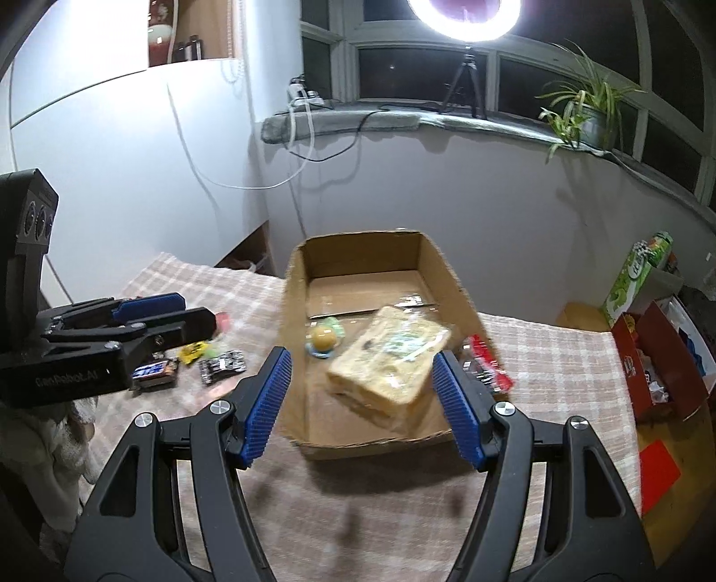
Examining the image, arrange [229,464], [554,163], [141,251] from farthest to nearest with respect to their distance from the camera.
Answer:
[554,163], [141,251], [229,464]

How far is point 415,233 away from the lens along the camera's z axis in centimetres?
35.3

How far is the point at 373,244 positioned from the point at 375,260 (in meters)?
0.02

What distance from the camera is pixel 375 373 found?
21.7 cm

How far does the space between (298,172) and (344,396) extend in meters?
0.63

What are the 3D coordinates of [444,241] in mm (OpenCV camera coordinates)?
(216, -105, 684)

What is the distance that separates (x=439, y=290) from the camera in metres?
0.31

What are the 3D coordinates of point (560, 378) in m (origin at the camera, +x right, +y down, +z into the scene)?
(0.220, 0.106, 0.231)

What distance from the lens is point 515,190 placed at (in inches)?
21.37

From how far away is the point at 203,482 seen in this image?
0.04 m

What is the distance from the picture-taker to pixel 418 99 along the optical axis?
1.11 meters

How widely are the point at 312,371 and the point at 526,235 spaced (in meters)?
0.61

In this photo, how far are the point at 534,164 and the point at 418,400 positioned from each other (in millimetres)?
574

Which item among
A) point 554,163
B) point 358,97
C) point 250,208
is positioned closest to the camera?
point 554,163

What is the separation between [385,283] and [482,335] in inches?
6.46

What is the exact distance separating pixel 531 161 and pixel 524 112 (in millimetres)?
794

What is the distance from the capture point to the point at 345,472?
18.6cm

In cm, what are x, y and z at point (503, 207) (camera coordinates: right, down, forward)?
(34.1, -17.9, 57.8)

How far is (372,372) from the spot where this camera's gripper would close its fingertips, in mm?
98

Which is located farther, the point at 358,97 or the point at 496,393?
the point at 358,97

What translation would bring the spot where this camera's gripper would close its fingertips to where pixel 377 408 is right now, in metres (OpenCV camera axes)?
(0.013, 0.063, 0.074)

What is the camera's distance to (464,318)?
0.836ft

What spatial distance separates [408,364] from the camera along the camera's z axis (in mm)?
223

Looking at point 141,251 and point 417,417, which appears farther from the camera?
point 141,251

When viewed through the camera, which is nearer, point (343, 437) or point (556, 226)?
point (343, 437)

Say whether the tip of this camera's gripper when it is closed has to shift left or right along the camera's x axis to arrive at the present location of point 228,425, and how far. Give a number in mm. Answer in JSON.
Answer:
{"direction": "left", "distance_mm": 39}

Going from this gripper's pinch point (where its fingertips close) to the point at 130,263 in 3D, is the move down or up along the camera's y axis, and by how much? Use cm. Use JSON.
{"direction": "up", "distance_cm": 7.3}
